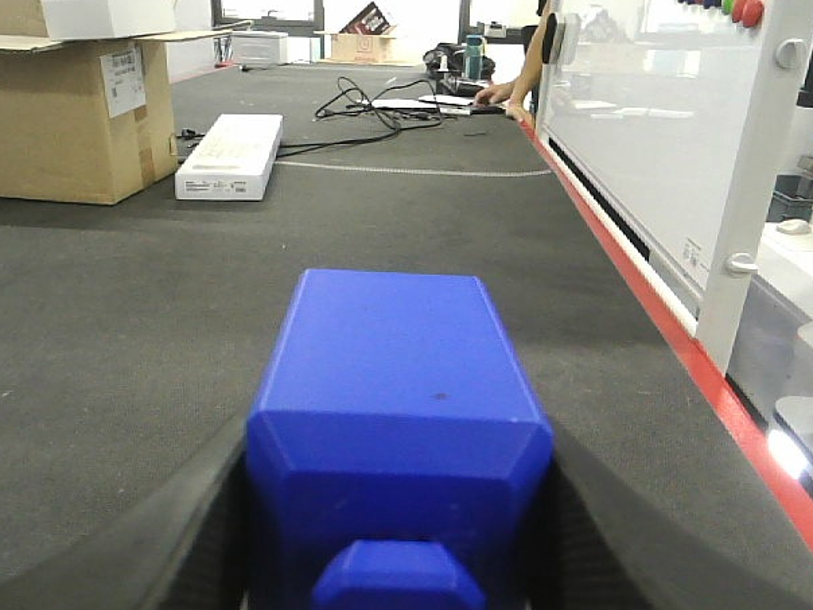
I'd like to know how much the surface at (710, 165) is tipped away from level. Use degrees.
89 deg.
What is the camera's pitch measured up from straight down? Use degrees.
65 deg.
